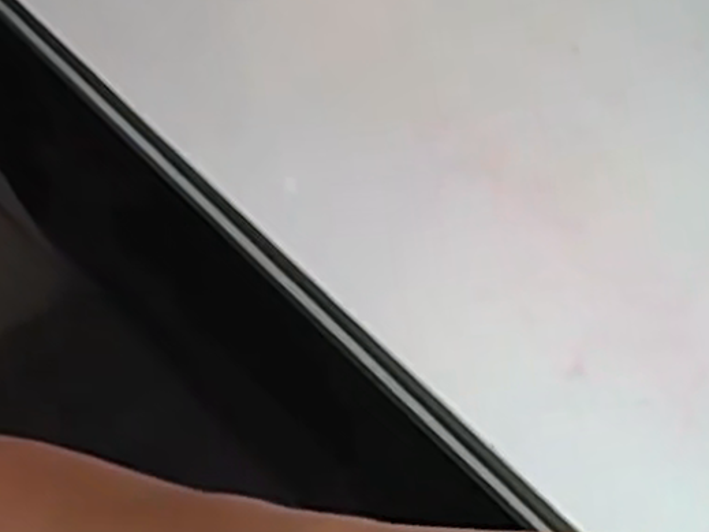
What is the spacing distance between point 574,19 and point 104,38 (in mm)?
451

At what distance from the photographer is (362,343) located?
0.622m

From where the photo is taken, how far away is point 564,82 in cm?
98.2

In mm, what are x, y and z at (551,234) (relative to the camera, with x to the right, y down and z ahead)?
(217, -35, 1126)

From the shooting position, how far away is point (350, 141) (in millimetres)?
1111

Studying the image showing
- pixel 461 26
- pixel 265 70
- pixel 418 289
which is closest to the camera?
pixel 461 26

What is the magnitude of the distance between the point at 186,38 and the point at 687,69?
478 millimetres

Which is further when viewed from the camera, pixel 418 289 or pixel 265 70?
pixel 418 289

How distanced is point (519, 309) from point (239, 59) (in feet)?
1.331

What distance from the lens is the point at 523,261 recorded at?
3.794 feet

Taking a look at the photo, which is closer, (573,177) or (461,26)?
(461,26)

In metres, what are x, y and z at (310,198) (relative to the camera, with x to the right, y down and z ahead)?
(-0.044, -0.074, 1.173)

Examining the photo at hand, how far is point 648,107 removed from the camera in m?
0.971

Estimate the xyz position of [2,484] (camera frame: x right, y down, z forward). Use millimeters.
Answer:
(-112, 72, 368)

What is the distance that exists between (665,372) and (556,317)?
138 mm

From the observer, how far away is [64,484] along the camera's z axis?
363 mm

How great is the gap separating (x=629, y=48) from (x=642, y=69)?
1.08 inches

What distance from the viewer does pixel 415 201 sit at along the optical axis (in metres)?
1.139

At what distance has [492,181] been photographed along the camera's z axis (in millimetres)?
1104

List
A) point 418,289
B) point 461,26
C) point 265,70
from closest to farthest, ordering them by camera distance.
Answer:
point 461,26
point 265,70
point 418,289

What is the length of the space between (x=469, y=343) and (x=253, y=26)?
441 mm

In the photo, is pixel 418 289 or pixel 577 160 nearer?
pixel 577 160

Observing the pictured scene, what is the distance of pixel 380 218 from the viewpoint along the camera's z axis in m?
1.169
